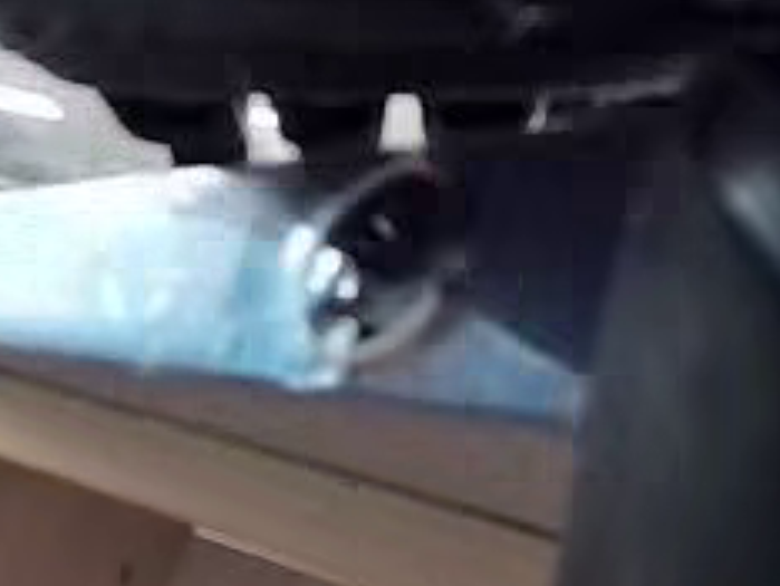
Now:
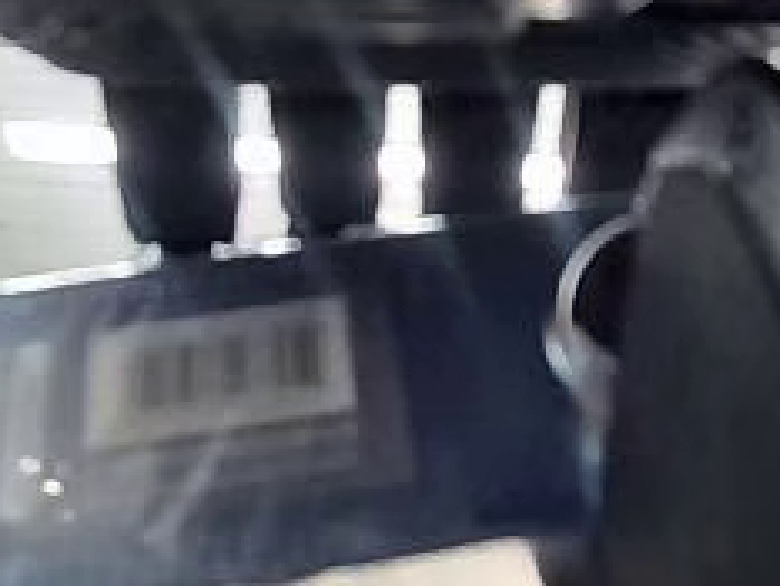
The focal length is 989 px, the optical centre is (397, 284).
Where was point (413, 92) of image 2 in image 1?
on the gripper
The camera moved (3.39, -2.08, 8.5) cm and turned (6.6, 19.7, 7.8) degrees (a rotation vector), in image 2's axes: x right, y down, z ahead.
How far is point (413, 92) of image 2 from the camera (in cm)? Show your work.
In image 1: it moves with the camera, so can't triangulate
Depth ≈ 7.0 cm
